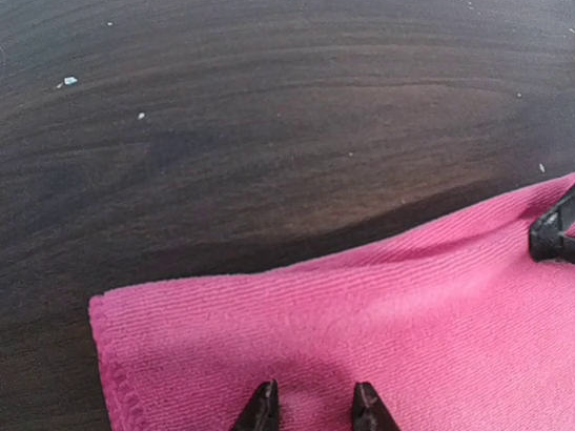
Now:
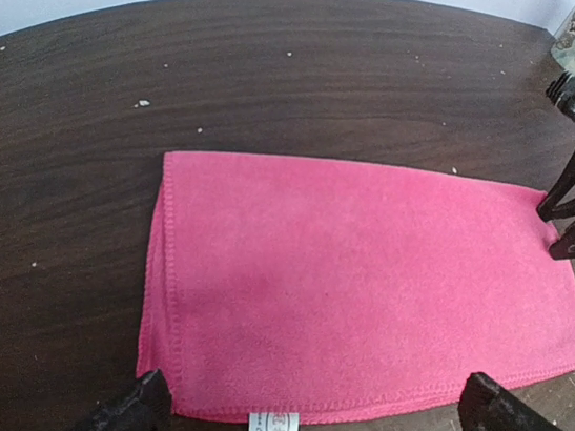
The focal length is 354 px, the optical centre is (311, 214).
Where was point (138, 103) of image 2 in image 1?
[62, 82]
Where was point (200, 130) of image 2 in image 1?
[141, 116]
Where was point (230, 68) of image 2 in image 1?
[200, 18]
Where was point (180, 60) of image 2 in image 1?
[130, 14]
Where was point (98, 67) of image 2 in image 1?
[25, 39]
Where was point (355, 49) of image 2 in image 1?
out of view
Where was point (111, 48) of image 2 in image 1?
[47, 12]
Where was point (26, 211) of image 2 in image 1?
out of view
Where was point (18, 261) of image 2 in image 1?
out of view
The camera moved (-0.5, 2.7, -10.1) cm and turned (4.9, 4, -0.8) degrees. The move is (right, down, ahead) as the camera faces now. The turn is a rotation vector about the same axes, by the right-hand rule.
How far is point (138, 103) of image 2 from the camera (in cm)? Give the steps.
Same point in image 1: (62, 82)
Lens distortion: too large to triangulate
Estimated depth ≈ 24.0 cm
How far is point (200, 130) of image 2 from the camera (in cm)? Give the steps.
Same point in image 1: (141, 116)
Lens distortion: too large to triangulate
Estimated depth ≈ 23.9 cm
